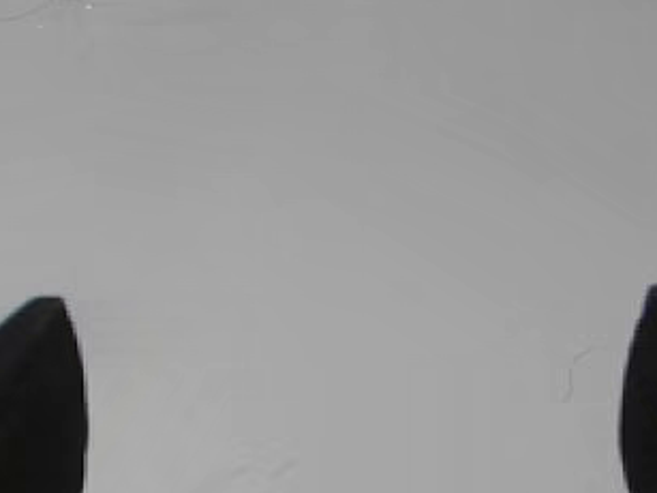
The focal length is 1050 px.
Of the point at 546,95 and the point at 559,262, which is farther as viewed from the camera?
the point at 546,95

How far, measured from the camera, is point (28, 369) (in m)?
0.10

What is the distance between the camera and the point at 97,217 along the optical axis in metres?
0.38

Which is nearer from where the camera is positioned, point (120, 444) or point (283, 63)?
point (120, 444)

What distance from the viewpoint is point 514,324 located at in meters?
0.36

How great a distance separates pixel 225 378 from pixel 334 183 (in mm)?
86

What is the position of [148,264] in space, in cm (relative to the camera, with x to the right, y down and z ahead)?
(-6.3, 0.6, 37.3)

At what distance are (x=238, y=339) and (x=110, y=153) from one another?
0.309 ft

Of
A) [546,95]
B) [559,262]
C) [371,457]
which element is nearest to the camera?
[371,457]

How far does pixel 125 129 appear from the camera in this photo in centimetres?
40.5

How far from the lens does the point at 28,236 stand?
379 millimetres

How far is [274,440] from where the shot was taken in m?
0.34

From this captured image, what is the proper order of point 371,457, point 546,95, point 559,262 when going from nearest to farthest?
point 371,457
point 559,262
point 546,95

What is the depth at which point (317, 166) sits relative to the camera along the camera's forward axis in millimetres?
395

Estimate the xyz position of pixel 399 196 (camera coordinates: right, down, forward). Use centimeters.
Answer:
(2.6, -1.9, 38.8)

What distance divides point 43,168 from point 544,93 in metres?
0.20

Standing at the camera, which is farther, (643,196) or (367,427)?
(643,196)

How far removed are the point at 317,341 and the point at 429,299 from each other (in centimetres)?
4.2

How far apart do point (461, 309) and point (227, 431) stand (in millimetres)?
88

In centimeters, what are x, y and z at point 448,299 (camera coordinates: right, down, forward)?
(4.2, 1.8, 36.5)

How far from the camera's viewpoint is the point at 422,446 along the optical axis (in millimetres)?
336

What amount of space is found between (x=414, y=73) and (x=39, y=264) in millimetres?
162

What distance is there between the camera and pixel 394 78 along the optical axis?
41.9cm
